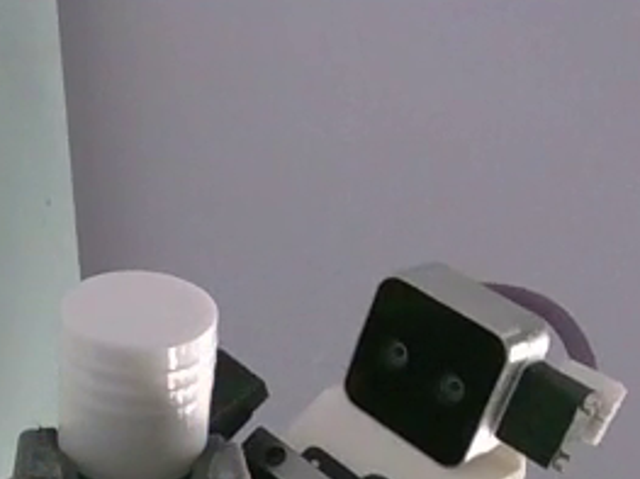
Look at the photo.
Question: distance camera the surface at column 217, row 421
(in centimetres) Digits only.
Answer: 26.3

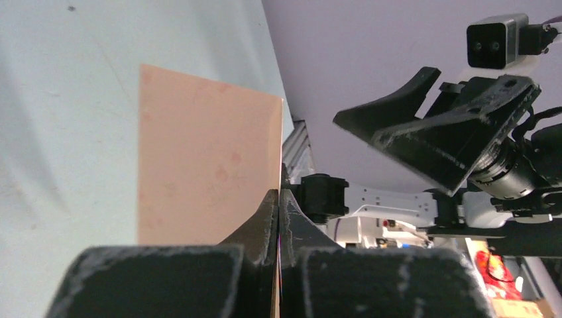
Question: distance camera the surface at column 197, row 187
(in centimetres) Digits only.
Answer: 16.4

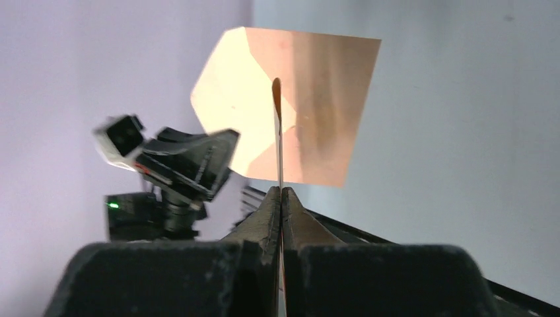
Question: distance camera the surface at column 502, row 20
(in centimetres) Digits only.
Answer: 31.4

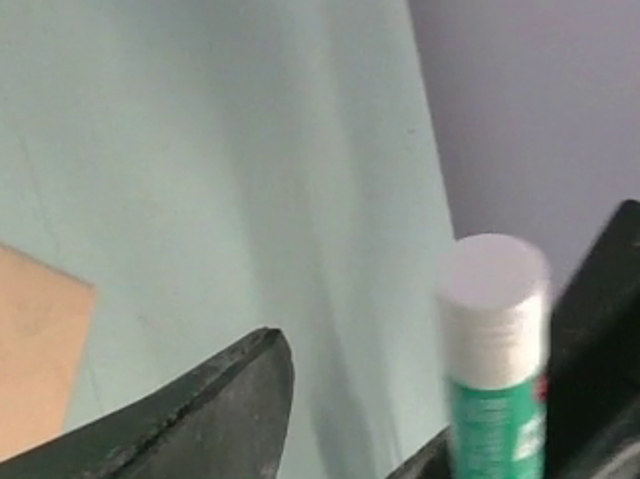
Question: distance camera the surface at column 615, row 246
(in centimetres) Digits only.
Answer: 25.0

